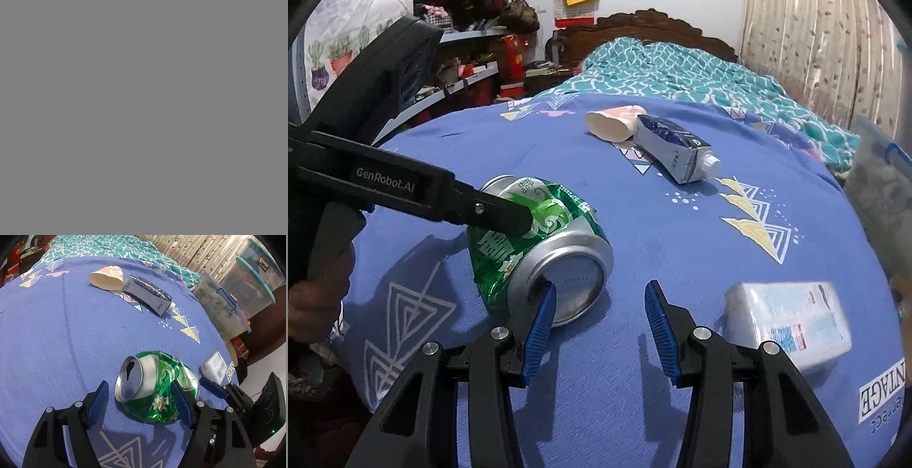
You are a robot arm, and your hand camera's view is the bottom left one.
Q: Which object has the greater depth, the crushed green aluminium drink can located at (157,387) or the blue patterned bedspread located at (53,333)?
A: The blue patterned bedspread is more distant.
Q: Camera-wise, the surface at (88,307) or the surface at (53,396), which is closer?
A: the surface at (53,396)
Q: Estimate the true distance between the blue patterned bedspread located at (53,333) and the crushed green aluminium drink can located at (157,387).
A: Just about 16.8 centimetres.
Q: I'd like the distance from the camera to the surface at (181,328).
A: The camera is 27.1 centimetres from the surface at (181,328).
